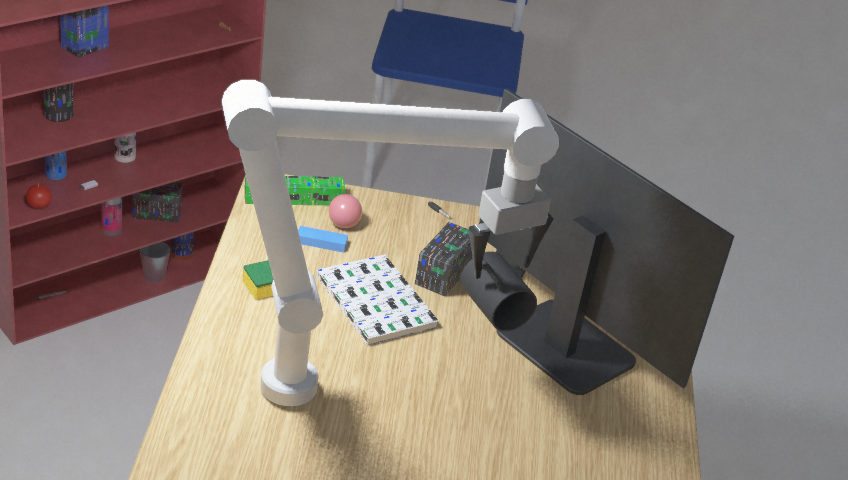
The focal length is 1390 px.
[request] Tell me the distance from the viewpoint to the mug at (499, 292).
[reply] About 2.25 metres
[request] Where along the depth axis is the block at (323, 239), counting from the camera?
[reply] About 2.66 metres
[request] How long would a straight line from point (444, 231) to the ball at (345, 211) be?
[reply] About 0.20 metres
[request] From the block at (323, 239), how far is the box at (444, 259)?
[reply] About 0.25 metres
[request] Which sits in front relative to the camera, the box at (444, 259) or point (486, 101)?
[reply] The box at (444, 259)
[request] Please tell me the depth of the ball at (345, 211) as seen from the camera.
[reply] About 2.68 metres
